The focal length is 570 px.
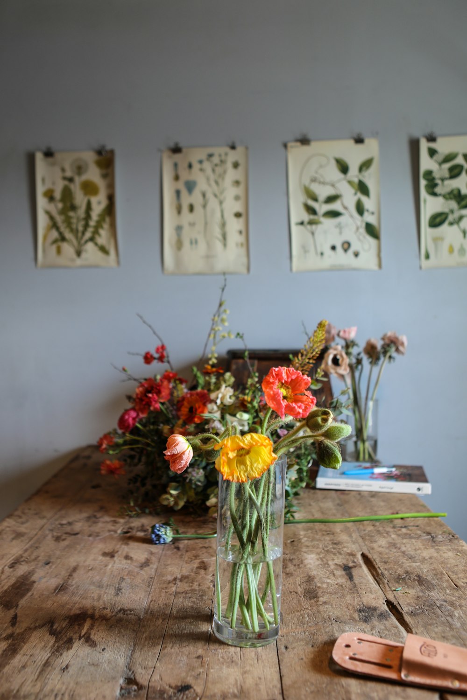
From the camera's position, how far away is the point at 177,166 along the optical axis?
2070mm

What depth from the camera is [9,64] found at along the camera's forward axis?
2102mm

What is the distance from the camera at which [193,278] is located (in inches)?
82.2

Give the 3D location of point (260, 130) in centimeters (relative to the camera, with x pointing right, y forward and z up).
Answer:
(10, 205, 79)

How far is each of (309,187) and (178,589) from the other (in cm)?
147

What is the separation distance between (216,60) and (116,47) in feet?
1.21

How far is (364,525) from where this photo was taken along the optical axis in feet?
4.48

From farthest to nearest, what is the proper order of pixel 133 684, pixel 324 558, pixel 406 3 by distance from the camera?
pixel 406 3
pixel 324 558
pixel 133 684

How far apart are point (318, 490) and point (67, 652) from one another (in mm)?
943

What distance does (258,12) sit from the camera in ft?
6.68

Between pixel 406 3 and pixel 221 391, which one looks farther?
pixel 406 3

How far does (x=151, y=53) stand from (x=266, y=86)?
1.43ft

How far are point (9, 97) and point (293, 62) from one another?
3.43 feet

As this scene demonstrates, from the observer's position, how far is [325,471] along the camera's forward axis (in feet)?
5.60

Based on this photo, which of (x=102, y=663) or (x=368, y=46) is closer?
(x=102, y=663)

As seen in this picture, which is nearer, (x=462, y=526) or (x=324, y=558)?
(x=324, y=558)

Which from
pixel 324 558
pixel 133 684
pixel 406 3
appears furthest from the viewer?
pixel 406 3

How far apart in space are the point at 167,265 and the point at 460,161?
3.59ft

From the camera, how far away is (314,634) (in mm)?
898

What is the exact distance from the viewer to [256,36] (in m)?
2.04

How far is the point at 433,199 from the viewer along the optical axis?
201cm

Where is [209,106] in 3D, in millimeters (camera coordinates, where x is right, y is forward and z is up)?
(-87, 2061, 877)

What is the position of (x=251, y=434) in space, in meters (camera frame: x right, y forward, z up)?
(0.02, 0.77, -0.11)
